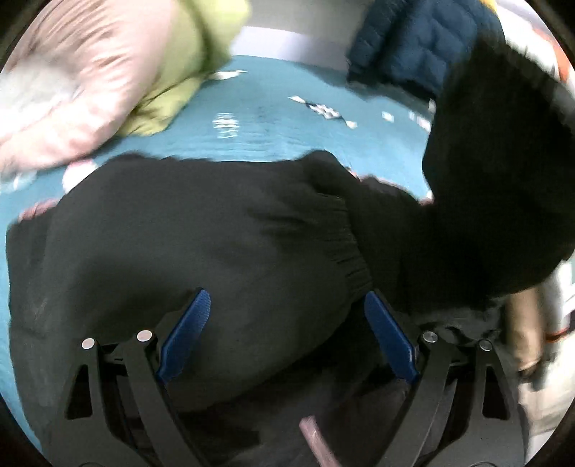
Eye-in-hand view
(1) How far away does the point at (126,235) sit from the point where this was shot? A rough figure will do.
Solution: 114 mm
(2) Could you estimate how far the point at (227,229) is from the camera? A rough figure will do.
Solution: 134 mm
(3) In this image, is the point at (339,97) over 800 mm away from the camera?
Solution: no
